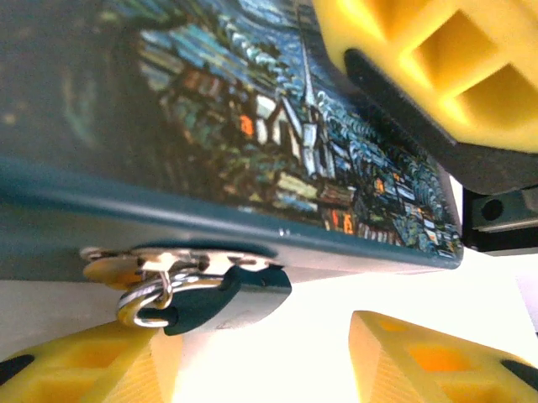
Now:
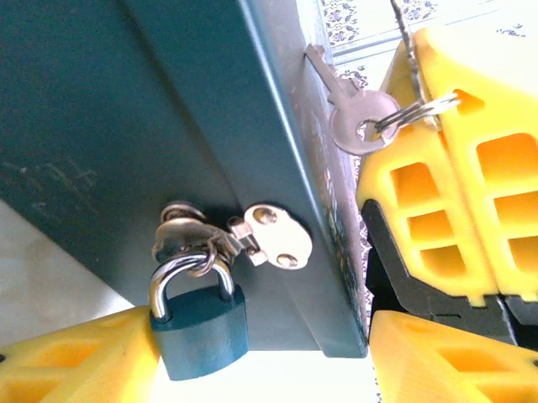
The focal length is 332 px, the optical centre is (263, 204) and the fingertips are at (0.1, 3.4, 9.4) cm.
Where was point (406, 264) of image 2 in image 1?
[443, 126]
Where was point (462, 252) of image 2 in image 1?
[525, 72]
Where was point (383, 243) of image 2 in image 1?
[396, 107]
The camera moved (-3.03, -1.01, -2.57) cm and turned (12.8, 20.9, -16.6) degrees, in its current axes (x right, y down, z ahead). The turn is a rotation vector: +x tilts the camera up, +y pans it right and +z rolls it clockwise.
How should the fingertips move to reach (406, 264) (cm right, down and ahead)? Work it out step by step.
Same point in image 1: (443, 126)
Lens distortion: small
Corrected for the turn = (443, 126) rotated by (-12.8, -20.9, 16.6) degrees = (309, 237)
Shift in x = 309 - 406 = -97 px
Pixels from centre = 309 - 263 = 46 px
Depth = (focal length · move right - pixels from centre · move ahead) / shift = (332 · (-3.03) - 46 · (-2.57)) / (-97) = (-1005.96 - (-118.22)) / (-97) = -887.74 / (-97) = 9.2 cm
Right of the camera = (x - centre x) · depth / focal length = (406 - 263) · 9.2 / 332 = 4.0 cm
Down from the camera = (y - centre y) · depth / focal length = (264 - 204) · 9.2 / 332 = 1.7 cm
Offset = (right, down, depth) - fingertips = (4.0, 1.7, 9.2) - (0.1, 3.4, 9.4) = (3.9, -1.7, -0.2) cm
Between the fingers? maybe
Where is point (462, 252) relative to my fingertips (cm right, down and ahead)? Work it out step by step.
Same point in image 1: (525, 72)
Lens distortion: small
Corrected for the turn = (525, 72) rotated by (-12.8, -20.9, 16.6) degrees = (373, 215)
Shift in x = 373 - 462 = -89 px
Pixels from centre = 373 - 263 = 110 px
Depth = (focal length · move right - pixels from centre · move ahead) / shift = (332 · (-3.03) - 110 · (-2.57)) / (-89) = (-1005.96 - (-282.7)) / (-89) = -723.26 / (-89) = 8.1 cm
Right of the camera = (x - centre x) · depth / focal length = (462 - 263) · 8.1 / 332 = 4.9 cm
Down from the camera = (y - centre y) · depth / focal length = (252 - 204) · 8.1 / 332 = 1.2 cm
Offset = (right, down, depth) - fingertips = (4.9, 1.2, 8.1) - (0.1, 3.4, 9.4) = (4.8, -2.2, -1.3) cm
Between the fingers? no
